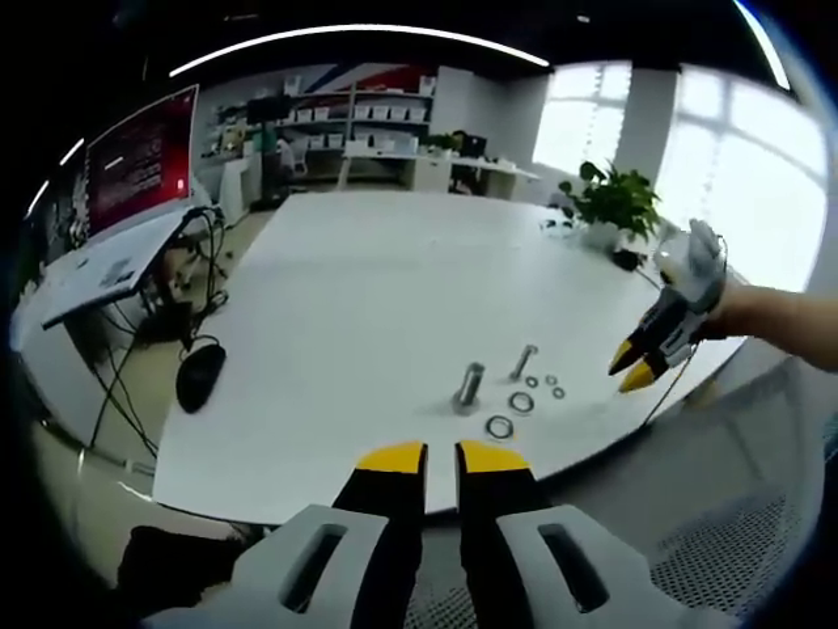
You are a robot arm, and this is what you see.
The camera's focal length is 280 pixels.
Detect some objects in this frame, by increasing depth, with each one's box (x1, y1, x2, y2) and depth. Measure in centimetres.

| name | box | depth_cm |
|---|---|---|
| metal bolt | [452, 363, 484, 414] | 32.0 |
| white desk | [153, 193, 674, 524] | 42.3 |
| green potted plant | [558, 161, 660, 252] | 79.3 |
| white desk | [337, 144, 541, 200] | 286.5 |
| white storage bin | [419, 76, 436, 96] | 374.8 |
| white storage bin | [372, 105, 390, 121] | 404.0 |
| white storage bin | [390, 106, 407, 121] | 409.3 |
| white storage bin | [410, 107, 426, 122] | 415.5 |

